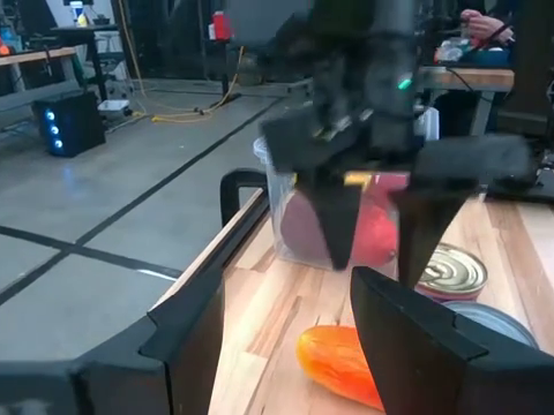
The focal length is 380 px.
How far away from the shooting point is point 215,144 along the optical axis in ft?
11.368

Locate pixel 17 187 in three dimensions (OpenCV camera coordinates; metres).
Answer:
(-1.945, -0.152, 2.692)

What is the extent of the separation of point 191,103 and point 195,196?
262.3 centimetres

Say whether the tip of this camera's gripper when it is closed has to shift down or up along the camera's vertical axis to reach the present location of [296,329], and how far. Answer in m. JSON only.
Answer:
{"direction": "down", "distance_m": 0.100}

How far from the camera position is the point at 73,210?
237.2 cm

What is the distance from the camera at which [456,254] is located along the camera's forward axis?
0.406 m

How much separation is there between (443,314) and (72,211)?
2.658 meters

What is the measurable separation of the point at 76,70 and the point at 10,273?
2463 mm

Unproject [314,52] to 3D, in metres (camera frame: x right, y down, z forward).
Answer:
(0.022, -0.091, 0.221)

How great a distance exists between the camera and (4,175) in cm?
289.3

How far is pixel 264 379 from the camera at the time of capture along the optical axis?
0.319 m

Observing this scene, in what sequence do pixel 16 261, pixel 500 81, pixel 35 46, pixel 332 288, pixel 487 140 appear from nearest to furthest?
pixel 487 140
pixel 332 288
pixel 500 81
pixel 16 261
pixel 35 46

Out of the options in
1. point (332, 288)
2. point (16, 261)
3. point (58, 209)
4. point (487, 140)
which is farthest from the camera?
point (58, 209)

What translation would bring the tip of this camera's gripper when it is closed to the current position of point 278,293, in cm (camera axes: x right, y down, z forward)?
(-0.4, 7.6, 30.6)

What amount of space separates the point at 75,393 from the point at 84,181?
121.95 inches

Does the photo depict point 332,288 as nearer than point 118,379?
No

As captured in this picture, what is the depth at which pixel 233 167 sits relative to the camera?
297.5cm

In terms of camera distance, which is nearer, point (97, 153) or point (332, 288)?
point (332, 288)

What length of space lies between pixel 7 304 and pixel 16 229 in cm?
73.6

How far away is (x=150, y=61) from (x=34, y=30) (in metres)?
1.923

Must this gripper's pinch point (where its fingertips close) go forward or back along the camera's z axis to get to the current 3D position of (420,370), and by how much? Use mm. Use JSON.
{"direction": "back", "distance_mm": 37}

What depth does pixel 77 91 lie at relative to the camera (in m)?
3.395

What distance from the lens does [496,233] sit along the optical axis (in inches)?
20.51

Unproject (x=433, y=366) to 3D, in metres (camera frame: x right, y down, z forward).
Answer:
(0.028, 0.029, 0.068)

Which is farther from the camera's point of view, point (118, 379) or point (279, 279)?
point (279, 279)

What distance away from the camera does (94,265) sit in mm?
1836

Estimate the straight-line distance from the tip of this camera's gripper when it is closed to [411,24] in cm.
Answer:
20.4
